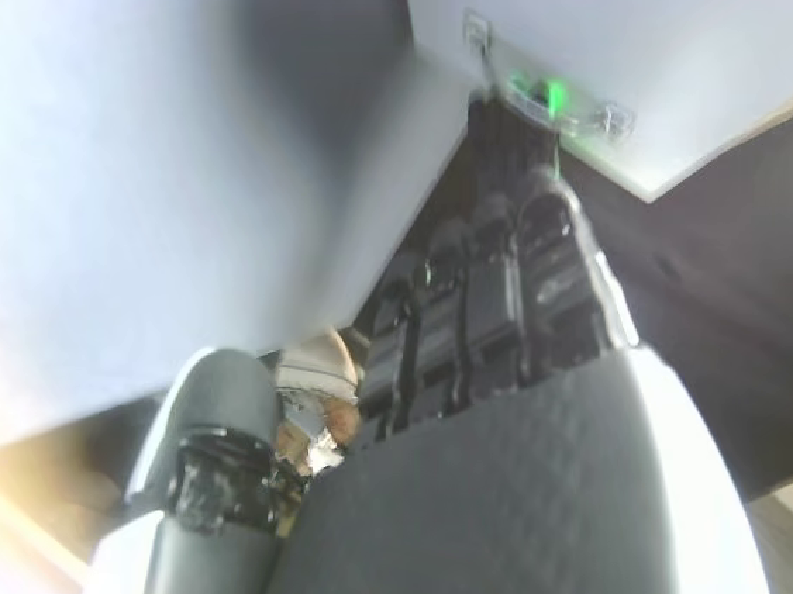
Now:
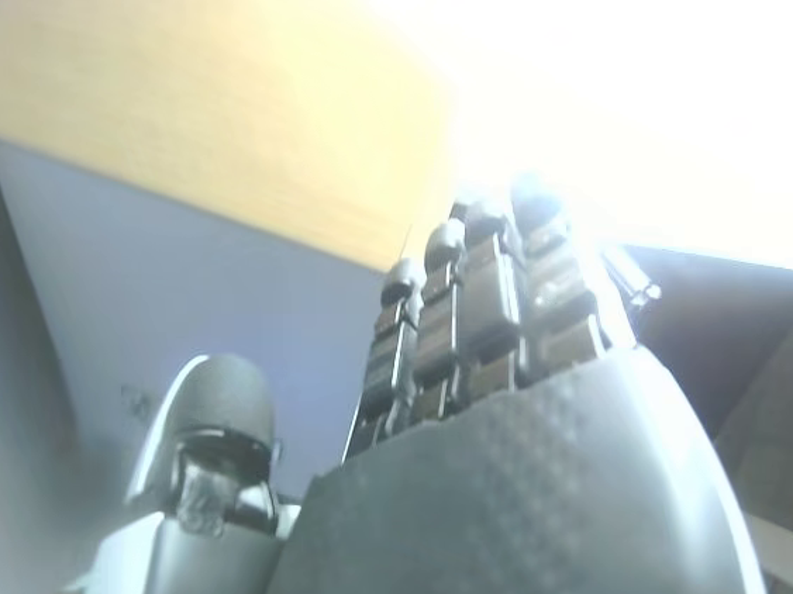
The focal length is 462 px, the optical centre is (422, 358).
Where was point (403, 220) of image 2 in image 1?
out of view
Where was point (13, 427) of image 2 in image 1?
[232, 151]
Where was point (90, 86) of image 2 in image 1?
out of view
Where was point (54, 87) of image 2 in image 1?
out of view
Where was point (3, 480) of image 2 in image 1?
[210, 217]
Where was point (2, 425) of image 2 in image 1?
[223, 142]
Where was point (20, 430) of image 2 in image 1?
[237, 159]
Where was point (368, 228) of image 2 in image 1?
out of view
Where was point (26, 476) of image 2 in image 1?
[229, 223]
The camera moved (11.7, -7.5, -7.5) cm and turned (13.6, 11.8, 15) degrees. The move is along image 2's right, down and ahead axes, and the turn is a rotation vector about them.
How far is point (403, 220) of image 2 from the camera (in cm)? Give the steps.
In image 1: out of view, so can't triangulate
Estimated depth ≈ 23.1 cm
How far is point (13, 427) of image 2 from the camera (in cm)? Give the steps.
In image 1: (232, 151)
Lens distortion: small
Without the rotation = (232, 151) rotated by (-13.6, -11.8, -15) degrees = (89, 325)
Parallax in y = 325 - 427 = -102 px
Pixels from centre = 325 - 358 = -33 px
Depth = (focal length × move down - pixels from centre × move ahead) / parallax = (462 × (-7.5) - (-33) × (-7.5)) / (-102) = (-3465 - 247.5) / (-102) = -3712.5 / (-102) = 36.4 cm
